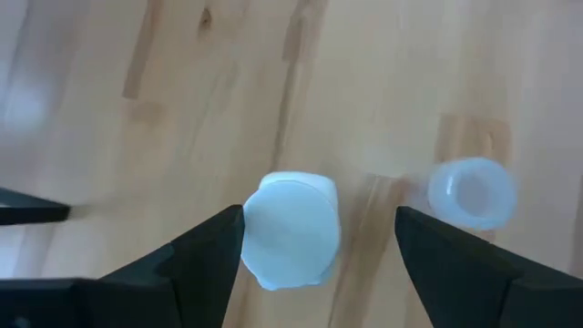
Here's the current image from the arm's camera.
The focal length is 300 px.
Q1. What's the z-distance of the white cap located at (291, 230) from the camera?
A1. 11.1 cm

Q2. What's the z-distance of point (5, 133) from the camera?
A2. 21.3 cm

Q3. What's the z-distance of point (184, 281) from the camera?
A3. 6.1 cm

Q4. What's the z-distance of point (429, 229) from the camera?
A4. 8.4 cm

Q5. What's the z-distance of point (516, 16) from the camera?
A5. 18.8 cm

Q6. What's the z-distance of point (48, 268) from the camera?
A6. 20.0 cm

